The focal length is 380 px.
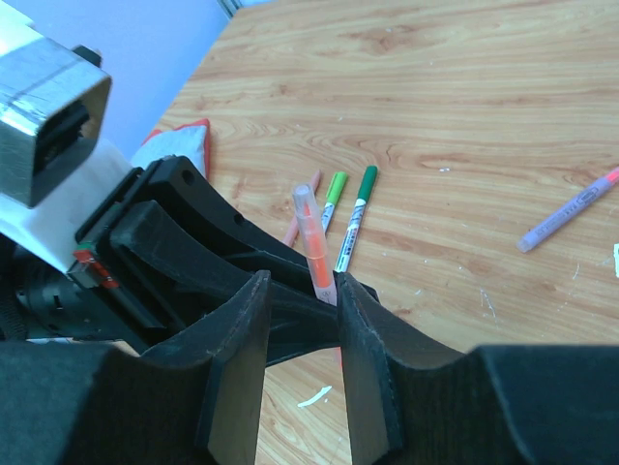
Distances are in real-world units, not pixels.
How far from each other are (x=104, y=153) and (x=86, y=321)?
0.081m

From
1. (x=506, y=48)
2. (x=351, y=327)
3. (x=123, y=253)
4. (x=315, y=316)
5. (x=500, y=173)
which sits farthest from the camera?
(x=506, y=48)

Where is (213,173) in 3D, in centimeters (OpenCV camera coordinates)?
(-13.7, -8.2, 55.0)

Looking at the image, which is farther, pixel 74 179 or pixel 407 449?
pixel 74 179

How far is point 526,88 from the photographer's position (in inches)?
14.44

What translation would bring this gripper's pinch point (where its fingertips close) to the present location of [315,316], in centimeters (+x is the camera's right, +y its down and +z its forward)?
(1.0, 2.0, 2.2)

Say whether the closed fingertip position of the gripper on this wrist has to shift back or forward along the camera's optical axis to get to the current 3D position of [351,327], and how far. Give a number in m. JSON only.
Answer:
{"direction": "back", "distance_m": 0.042}

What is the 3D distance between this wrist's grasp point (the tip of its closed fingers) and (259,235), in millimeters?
40

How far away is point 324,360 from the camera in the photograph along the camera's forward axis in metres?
0.328

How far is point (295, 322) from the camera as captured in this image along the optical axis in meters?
0.174

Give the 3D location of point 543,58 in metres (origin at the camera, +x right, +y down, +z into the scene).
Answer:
(0.238, -0.173, 0.375)

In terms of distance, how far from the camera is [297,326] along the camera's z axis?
0.579ft

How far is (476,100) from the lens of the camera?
39.0cm

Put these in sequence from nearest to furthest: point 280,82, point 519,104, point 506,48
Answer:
point 519,104 < point 506,48 < point 280,82

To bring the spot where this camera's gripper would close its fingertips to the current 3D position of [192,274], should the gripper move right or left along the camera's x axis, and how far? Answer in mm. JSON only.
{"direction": "left", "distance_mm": 38}

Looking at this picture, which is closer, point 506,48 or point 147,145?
point 506,48

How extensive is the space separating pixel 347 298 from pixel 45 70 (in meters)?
0.116

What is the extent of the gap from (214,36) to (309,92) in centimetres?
43.8

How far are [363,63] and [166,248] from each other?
1.492ft

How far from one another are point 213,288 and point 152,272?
2.4 cm

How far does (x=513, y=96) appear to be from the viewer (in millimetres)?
370

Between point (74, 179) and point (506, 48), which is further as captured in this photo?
point (506, 48)

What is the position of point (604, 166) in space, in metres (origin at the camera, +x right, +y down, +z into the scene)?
(0.238, -0.051, 0.297)

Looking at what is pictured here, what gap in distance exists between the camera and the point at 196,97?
0.701 metres

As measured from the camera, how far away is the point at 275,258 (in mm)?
179

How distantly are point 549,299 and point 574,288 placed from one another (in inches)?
0.70

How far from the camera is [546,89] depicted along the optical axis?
0.356 metres
